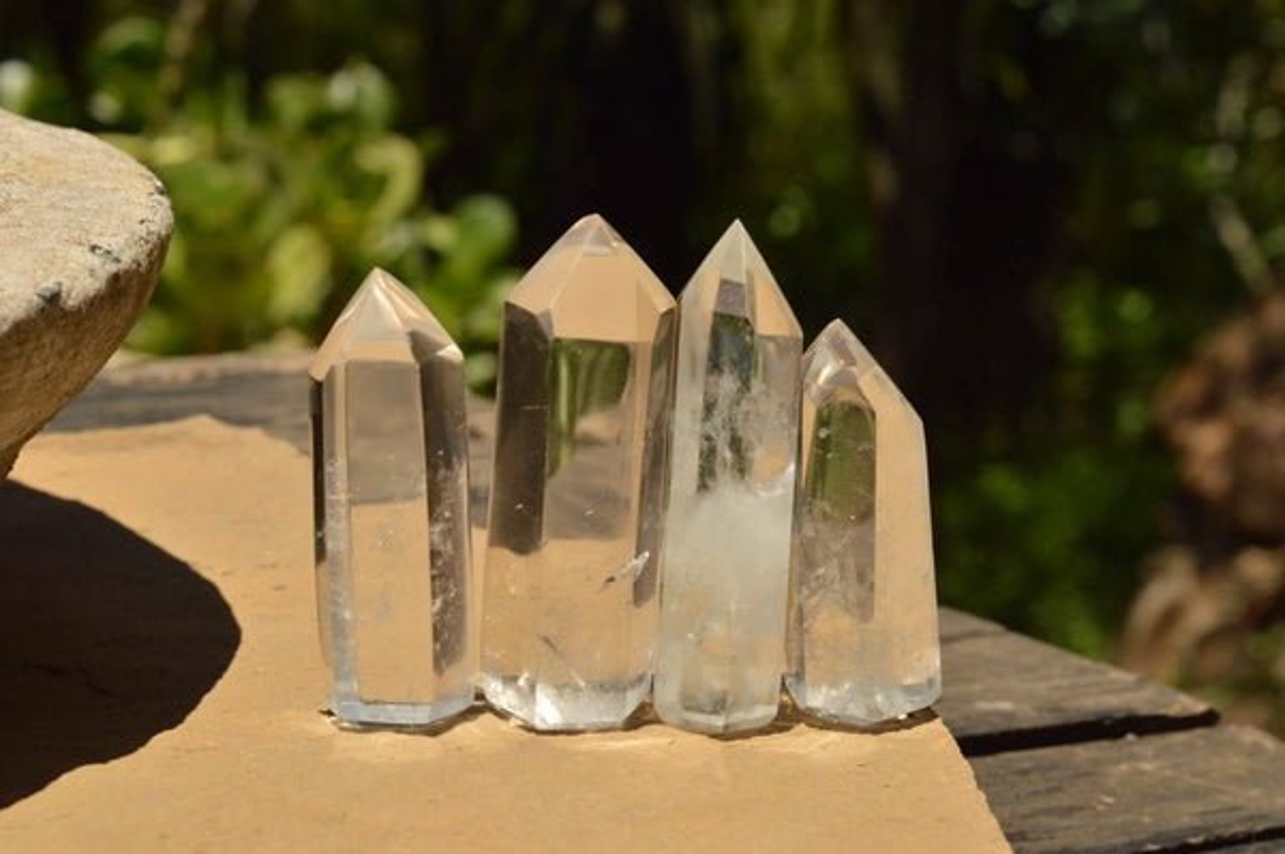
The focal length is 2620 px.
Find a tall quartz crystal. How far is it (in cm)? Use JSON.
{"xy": [577, 486], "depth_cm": 38.0}
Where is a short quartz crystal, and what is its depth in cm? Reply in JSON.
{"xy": [727, 493], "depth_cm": 38.7}
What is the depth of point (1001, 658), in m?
0.506
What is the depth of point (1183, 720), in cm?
47.3
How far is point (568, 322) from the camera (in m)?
0.375
